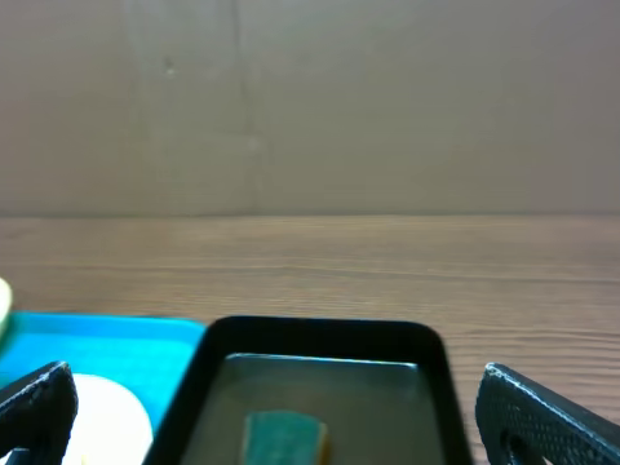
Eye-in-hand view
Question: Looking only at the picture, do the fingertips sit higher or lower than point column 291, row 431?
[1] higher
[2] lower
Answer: [1] higher

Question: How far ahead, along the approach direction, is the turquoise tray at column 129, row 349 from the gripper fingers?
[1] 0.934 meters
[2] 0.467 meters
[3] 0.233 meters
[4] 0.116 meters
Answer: [3] 0.233 meters

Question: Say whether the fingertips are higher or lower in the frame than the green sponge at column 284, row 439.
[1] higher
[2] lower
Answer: [1] higher

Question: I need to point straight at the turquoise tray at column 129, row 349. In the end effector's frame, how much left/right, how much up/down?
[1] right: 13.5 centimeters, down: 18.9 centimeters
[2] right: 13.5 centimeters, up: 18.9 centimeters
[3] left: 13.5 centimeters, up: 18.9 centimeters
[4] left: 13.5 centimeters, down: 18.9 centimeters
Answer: [4] left: 13.5 centimeters, down: 18.9 centimeters

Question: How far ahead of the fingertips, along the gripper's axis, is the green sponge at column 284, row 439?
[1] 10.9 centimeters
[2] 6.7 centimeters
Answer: [1] 10.9 centimeters

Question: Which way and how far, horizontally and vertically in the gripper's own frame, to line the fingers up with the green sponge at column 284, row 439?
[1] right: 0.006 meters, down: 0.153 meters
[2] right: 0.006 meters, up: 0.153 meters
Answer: [1] right: 0.006 meters, down: 0.153 meters

